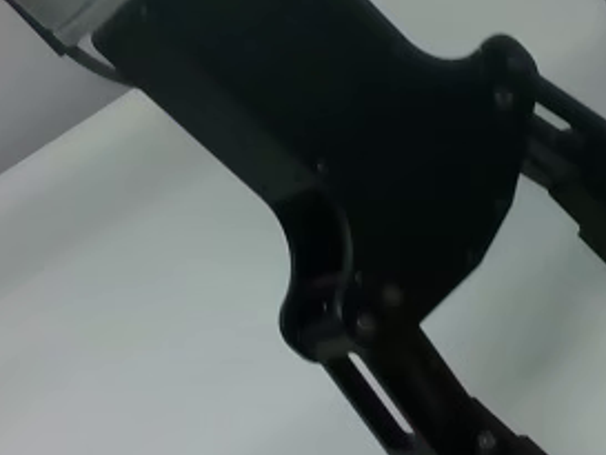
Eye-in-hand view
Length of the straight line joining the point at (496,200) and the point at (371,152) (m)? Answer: In the real scene, the point at (496,200) and the point at (371,152) are separated by 0.033 m, point to point.
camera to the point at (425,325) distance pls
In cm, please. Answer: The depth of the point at (425,325) is 43.5 cm.
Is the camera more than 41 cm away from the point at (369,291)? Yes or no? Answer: no
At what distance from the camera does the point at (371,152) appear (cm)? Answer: The camera is separated from the point at (371,152) by 28.2 cm.
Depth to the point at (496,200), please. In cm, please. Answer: Measured from the camera, the point at (496,200) is 29.6 cm away.
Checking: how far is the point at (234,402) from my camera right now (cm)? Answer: Along the camera's viewing axis, the point at (234,402) is 45.3 cm out.
